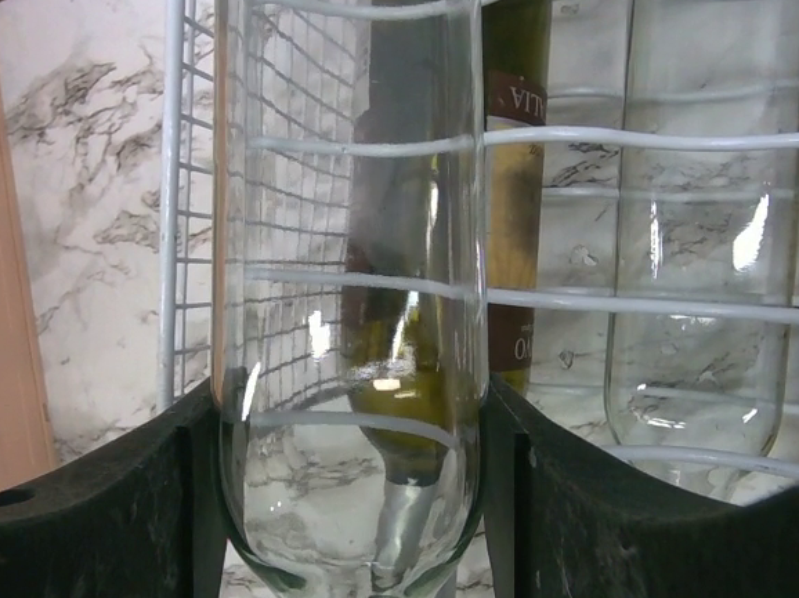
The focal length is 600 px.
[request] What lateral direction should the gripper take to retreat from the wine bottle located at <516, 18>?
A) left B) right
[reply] A
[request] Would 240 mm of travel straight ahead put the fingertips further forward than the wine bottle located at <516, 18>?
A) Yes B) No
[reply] A
